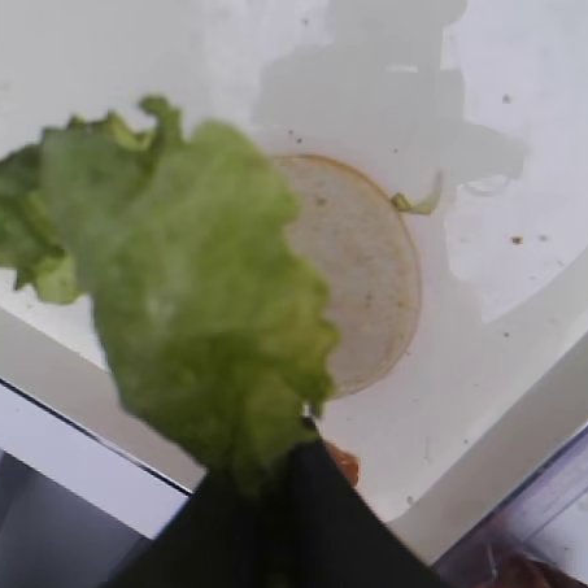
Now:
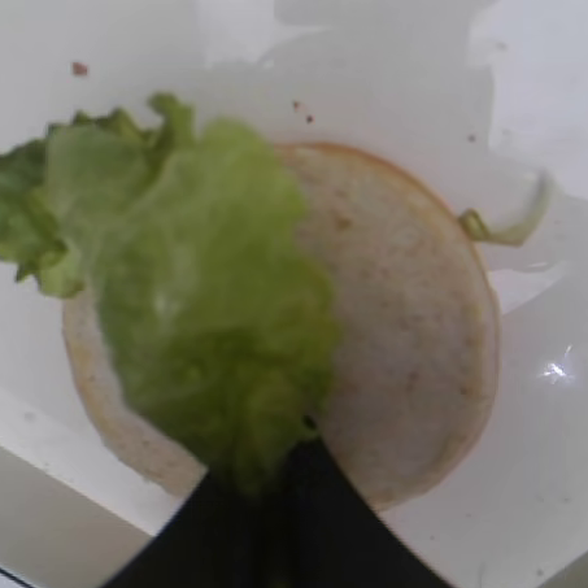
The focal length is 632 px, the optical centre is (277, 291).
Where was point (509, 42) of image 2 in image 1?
[412, 93]
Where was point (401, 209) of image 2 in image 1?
[354, 192]
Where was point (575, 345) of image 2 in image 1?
[470, 277]
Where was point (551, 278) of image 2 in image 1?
[450, 234]
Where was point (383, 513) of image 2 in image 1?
[358, 402]
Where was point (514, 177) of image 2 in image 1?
[423, 172]
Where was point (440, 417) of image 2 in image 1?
[386, 323]
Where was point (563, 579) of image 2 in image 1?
[481, 443]
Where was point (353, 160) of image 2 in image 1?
[325, 164]
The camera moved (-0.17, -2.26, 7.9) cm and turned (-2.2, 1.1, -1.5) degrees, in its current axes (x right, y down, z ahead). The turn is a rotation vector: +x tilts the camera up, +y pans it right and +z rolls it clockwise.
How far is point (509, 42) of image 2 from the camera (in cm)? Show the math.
Match in image 1: (412, 93)
Lens distortion: small
With the camera's turn undone = (412, 93) rotated by (2.2, -1.1, 1.5) degrees = (406, 70)
Disparity in x = 406 - 509 = -103 px
Pixels from centre = 406 - 277 = 129 px
Depth = (focal length * move right - pixels from centre * move ahead) / disparity = (632 * (-0.17) - 129 * 7.9) / (-103) = (-107.44 - 1019.1) / (-103) = -1126.54 / (-103) = 10.9 cm
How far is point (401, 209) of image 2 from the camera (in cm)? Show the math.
Match in image 1: (354, 192)
Lens distortion: small
With the camera's turn undone = (354, 192) rotated by (2.2, -1.1, 1.5) degrees = (345, 169)
Disparity in x = 345 - 401 = -56 px
Pixels from centre = 345 - 277 = 68 px
Depth = (focal length * move right - pixels from centre * move ahead) / disparity = (632 * (-0.17) - 68 * 7.9) / (-56) = (-107.44 - 537.2) / (-56) = -644.64 / (-56) = 11.5 cm
